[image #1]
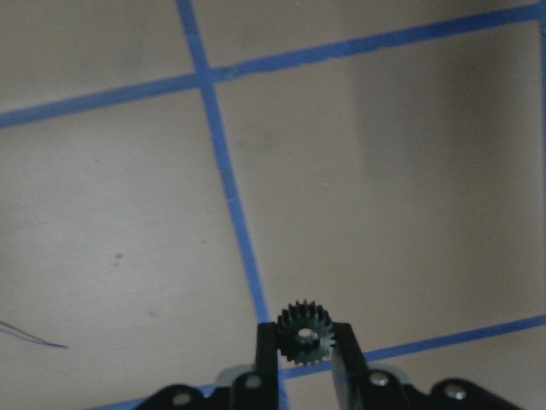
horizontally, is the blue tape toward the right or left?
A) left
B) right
B)

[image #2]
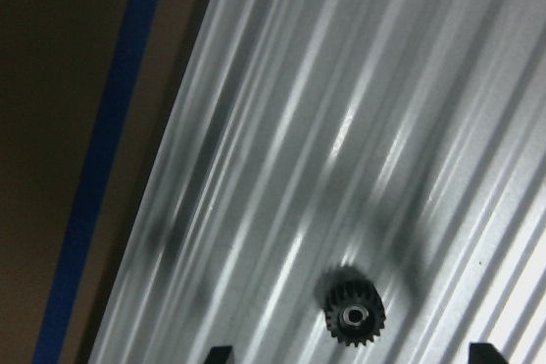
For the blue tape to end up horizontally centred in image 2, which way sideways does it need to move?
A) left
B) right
B)

